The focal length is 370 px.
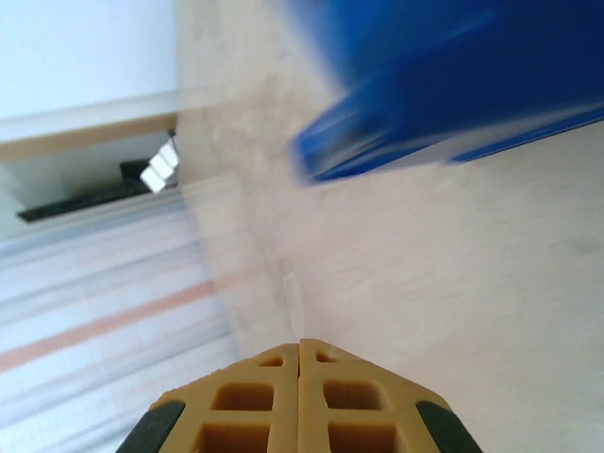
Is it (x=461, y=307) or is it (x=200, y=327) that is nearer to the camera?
(x=461, y=307)

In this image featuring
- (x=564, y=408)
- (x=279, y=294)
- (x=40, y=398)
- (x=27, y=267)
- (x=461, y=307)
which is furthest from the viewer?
(x=27, y=267)

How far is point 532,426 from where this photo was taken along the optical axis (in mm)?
140

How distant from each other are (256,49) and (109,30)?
14.06 inches

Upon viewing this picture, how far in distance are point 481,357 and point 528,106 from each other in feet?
0.393

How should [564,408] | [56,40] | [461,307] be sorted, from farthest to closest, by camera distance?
[56,40] → [461,307] → [564,408]

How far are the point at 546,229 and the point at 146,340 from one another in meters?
0.883

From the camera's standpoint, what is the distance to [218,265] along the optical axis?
73.2cm

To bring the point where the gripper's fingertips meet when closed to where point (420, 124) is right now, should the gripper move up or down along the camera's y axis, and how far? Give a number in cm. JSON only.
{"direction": "up", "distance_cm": 5.1}

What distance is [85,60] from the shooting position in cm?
53.6

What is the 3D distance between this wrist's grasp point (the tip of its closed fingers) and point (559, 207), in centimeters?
8.5

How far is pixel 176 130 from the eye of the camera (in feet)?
2.322

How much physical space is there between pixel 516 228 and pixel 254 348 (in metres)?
0.582

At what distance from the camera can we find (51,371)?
773 millimetres

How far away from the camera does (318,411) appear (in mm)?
61

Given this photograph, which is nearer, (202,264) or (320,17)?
(320,17)

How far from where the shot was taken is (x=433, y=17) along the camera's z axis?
72mm

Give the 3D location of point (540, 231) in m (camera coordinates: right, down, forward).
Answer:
(0.075, 0.002, 0.115)

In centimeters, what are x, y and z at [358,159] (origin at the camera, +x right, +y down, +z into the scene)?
(1.2, -1.3, 7.6)

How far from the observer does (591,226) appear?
0.101 meters

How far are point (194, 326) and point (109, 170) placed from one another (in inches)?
129.33

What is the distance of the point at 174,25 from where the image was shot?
1.751 ft

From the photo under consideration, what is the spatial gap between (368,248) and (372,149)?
145 mm

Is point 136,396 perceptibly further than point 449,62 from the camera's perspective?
Yes

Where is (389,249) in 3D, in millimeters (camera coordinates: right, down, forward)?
(46, 13, 192)

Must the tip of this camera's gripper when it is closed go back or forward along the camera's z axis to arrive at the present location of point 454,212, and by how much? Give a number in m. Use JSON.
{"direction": "forward", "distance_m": 0.051}

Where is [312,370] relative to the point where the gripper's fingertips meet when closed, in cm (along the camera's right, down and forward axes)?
(0.2, -0.4, -1.8)
